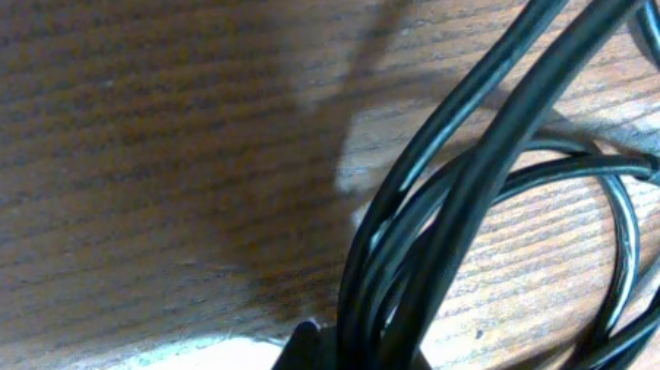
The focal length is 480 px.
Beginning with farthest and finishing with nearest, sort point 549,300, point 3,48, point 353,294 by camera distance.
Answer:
point 549,300 → point 353,294 → point 3,48

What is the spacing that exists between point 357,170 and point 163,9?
43 millimetres

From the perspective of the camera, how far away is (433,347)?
11.5 cm

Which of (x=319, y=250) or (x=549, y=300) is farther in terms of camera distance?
(x=549, y=300)

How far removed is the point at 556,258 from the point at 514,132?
0.063m

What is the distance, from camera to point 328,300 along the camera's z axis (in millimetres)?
101

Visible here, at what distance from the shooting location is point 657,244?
0.419 ft

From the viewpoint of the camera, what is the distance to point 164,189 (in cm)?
8.2

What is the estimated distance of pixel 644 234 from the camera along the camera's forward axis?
4.89 inches

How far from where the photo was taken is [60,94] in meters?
0.072

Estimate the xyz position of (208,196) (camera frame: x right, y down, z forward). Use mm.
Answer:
(-21, 2, 85)

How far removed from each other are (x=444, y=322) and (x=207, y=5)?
86 millimetres

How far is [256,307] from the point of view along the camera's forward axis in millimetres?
96

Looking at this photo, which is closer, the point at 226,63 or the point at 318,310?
the point at 226,63

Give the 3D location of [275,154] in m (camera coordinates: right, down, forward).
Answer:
(-0.010, -0.005, 0.086)

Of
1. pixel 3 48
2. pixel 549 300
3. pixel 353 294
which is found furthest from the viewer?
pixel 549 300

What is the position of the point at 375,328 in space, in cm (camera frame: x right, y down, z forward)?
(0.8, 2.6, 8.7)

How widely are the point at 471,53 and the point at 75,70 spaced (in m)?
0.068

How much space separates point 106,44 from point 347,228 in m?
0.053

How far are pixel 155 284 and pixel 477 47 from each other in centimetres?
7.5

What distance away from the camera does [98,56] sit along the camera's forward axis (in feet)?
0.236

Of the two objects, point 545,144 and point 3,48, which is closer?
point 3,48

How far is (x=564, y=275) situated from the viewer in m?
0.121
